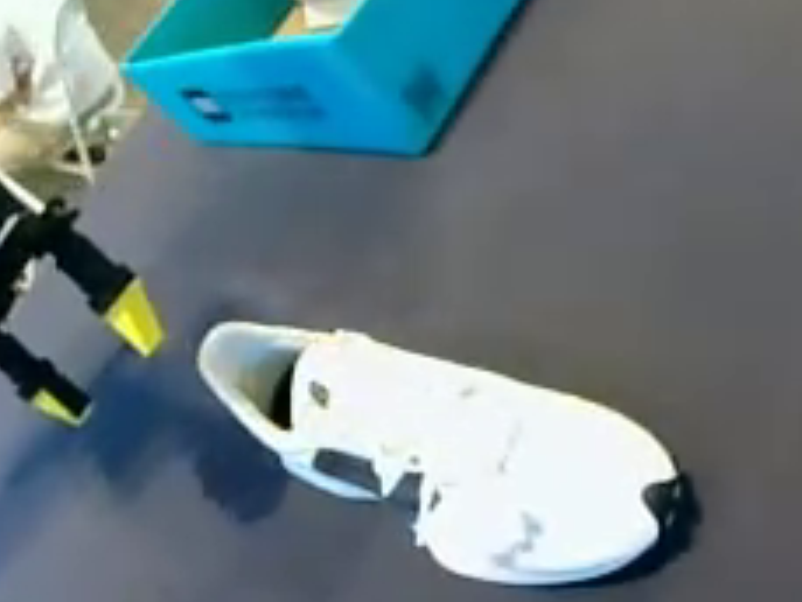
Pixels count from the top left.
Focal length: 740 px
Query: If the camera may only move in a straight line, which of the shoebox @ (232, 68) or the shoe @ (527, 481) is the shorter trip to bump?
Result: The shoe
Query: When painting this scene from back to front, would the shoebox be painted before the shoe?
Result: Yes
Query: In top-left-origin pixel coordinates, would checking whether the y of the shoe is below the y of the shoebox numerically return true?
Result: No
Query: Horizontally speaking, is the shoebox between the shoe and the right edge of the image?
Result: No
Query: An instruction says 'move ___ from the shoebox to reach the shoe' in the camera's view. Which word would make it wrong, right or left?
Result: Left
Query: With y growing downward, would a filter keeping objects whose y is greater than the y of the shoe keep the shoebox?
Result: No
